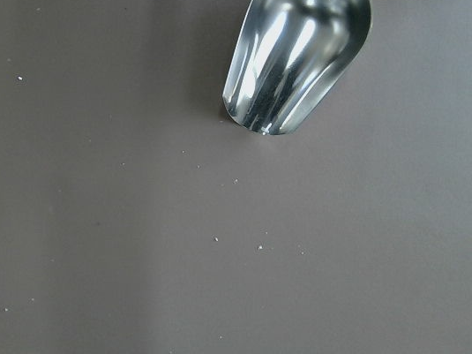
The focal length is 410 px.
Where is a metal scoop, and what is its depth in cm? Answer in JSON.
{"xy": [308, 18], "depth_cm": 34.3}
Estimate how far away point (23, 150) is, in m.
0.364
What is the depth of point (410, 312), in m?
0.366
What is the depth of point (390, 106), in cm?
36.6
